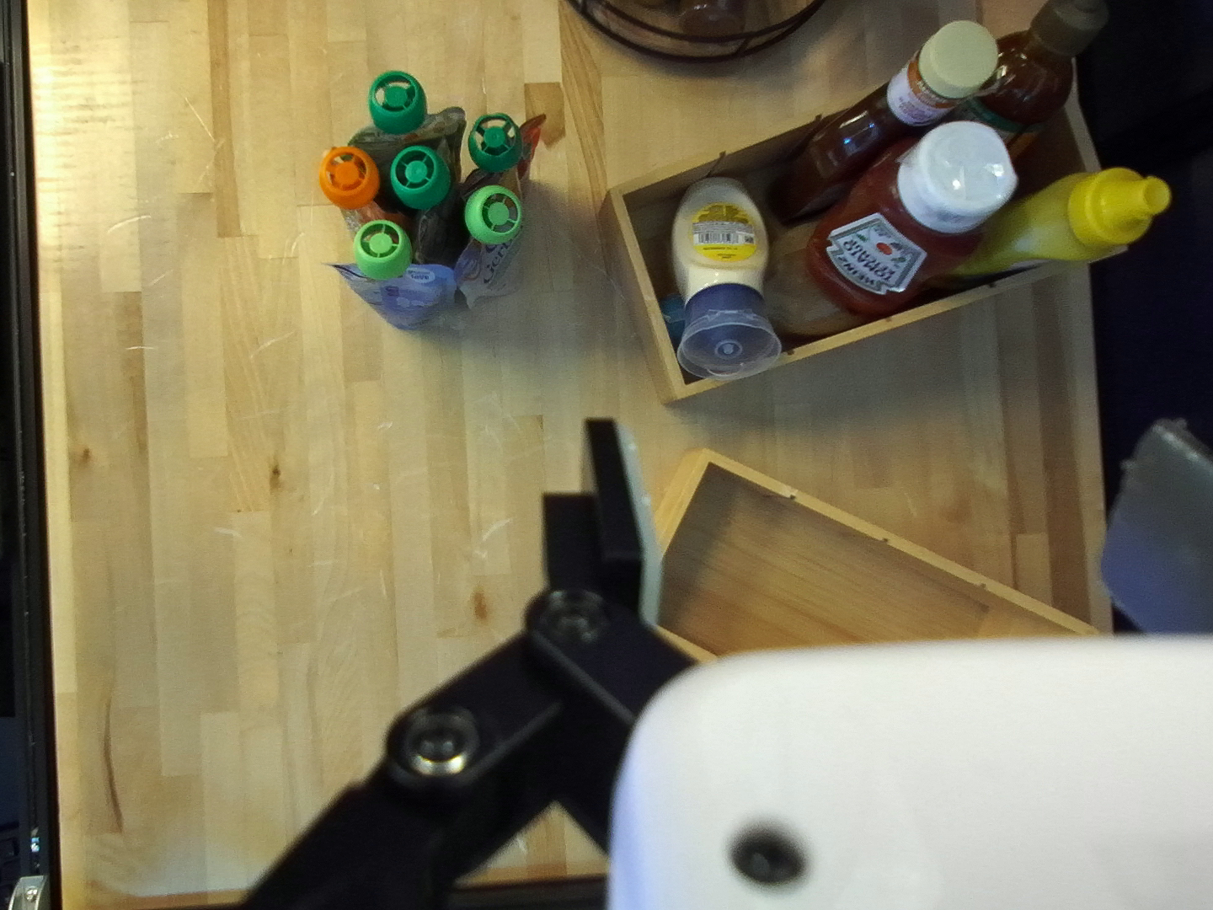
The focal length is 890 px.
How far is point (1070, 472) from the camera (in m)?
0.65
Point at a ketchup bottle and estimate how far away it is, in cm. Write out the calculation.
Position in the image: (893, 238)
Opposite edges: (868, 170), (960, 262)
Span in pixels = √((960 - 868)² + (262 - 170)²) = 130 px
Physical span ≈ 7.2 cm
Distance = focal length · physical span / span in pixels = 890 · 7.2 / 130 = 49.3 cm
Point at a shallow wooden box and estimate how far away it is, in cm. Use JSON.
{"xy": [640, 203], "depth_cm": 60.8}
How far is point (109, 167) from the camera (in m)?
0.63
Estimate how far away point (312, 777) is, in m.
0.63
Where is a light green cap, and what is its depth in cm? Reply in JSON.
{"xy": [382, 248], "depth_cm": 48.9}
